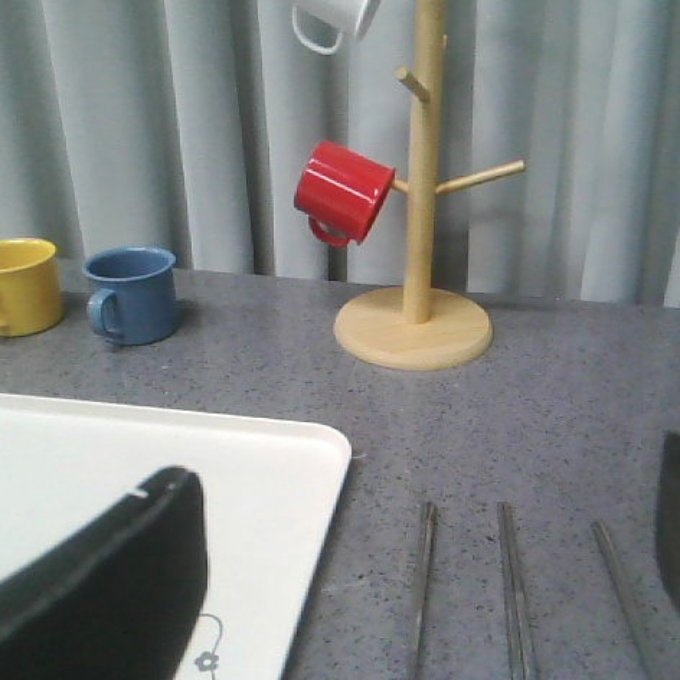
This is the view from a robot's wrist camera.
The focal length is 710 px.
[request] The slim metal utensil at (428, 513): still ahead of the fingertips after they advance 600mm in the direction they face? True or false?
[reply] False.
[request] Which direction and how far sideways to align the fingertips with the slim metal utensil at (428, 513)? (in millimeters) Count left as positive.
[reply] +1
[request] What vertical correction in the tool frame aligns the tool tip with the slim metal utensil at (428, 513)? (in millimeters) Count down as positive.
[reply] +207
